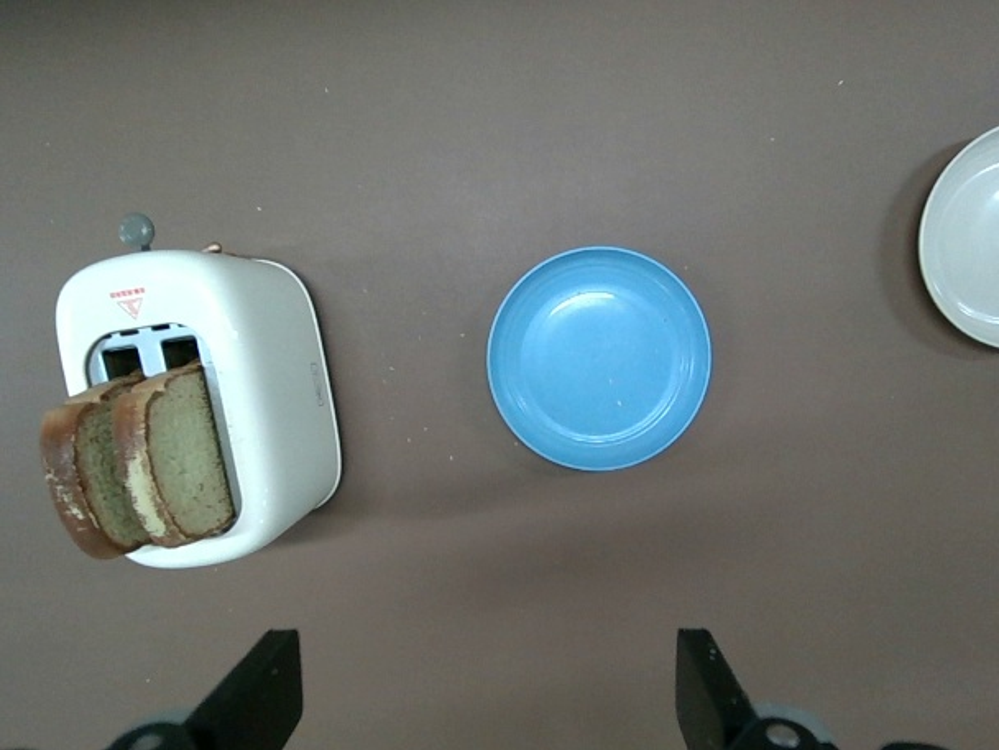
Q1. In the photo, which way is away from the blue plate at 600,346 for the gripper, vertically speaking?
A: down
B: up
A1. A

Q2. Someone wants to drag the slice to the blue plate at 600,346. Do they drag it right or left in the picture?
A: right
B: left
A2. A

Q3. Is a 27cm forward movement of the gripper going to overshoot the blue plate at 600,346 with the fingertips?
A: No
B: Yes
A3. A

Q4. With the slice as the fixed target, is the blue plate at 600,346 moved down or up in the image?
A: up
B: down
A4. B

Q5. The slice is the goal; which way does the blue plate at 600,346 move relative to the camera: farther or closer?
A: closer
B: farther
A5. A

